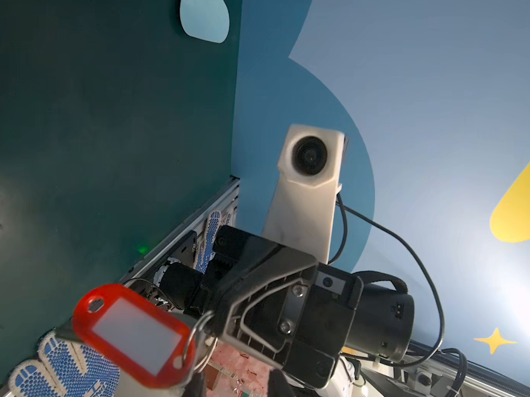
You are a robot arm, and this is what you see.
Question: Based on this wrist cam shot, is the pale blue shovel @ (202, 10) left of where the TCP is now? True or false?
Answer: true

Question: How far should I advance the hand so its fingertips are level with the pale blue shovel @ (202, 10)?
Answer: 32.5 centimeters

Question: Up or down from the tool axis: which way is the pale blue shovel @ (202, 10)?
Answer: up

